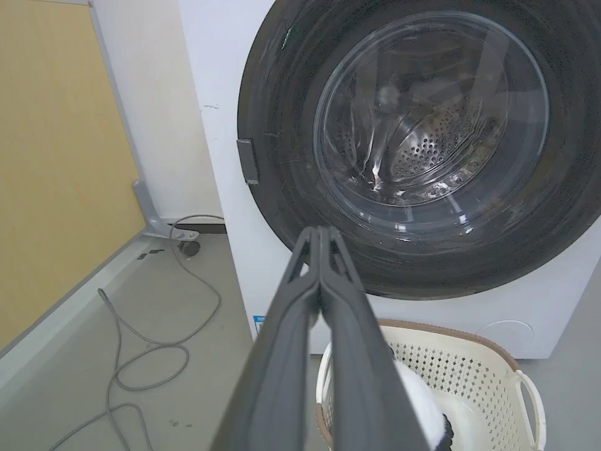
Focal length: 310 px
What's the depth of the spot at (215, 144) in this frame?
About 44.3 cm from the camera.

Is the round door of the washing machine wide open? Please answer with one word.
No

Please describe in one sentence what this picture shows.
A grey two-fingered gripper points towards a white front-loading washing machine with a dark round door, with a cream perforated basket holding a white item in front of it and a grey cable lying on the floor to the left.

